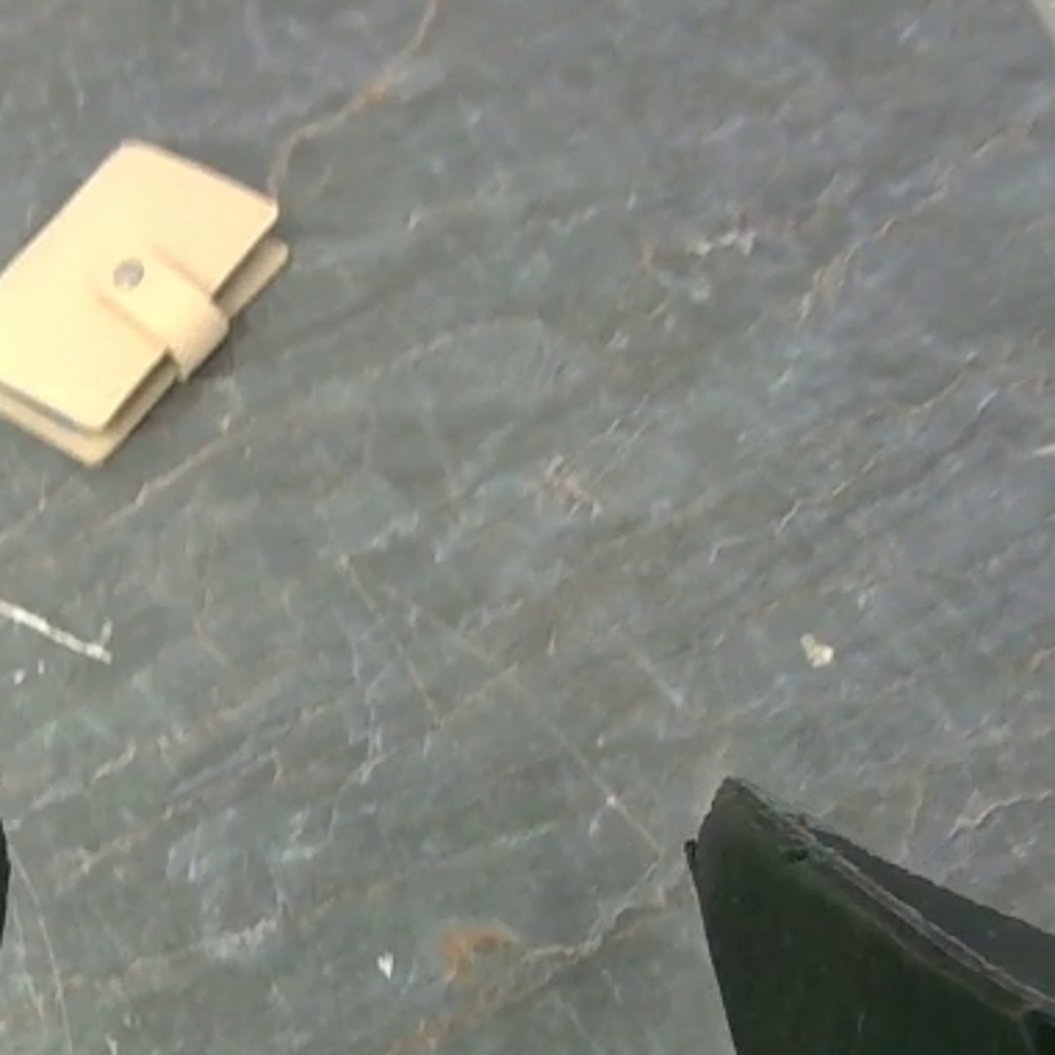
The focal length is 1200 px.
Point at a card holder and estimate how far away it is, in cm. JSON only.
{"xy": [95, 325], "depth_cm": 38.5}
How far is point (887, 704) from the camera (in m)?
0.318
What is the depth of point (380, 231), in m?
0.410
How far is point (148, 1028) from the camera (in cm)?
30.6
